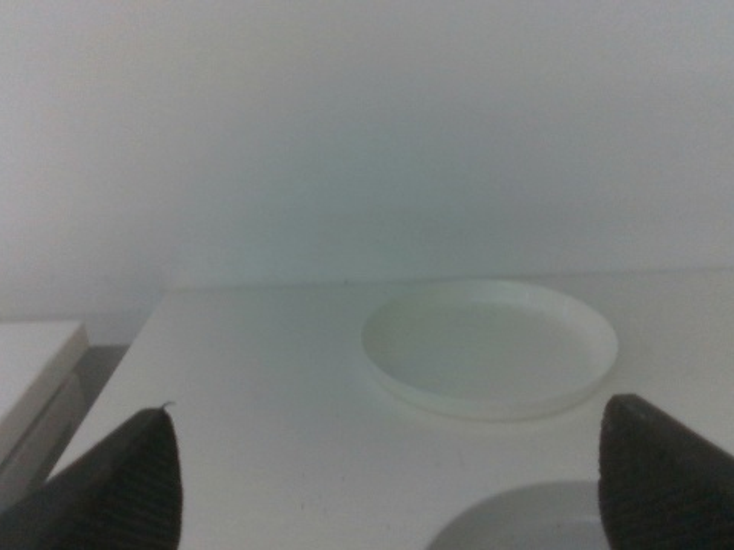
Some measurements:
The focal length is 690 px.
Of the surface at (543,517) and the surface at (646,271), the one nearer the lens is the surface at (543,517).
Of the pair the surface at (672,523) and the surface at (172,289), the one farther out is the surface at (172,289).
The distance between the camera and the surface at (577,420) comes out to 46.3 cm.
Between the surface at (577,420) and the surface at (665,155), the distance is 28.1 cm.
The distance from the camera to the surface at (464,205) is 63.2 cm.
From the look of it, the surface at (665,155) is 61.3 cm from the camera.
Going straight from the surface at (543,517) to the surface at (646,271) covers 35.4 cm.
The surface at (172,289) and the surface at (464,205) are 29.0 cm apart.
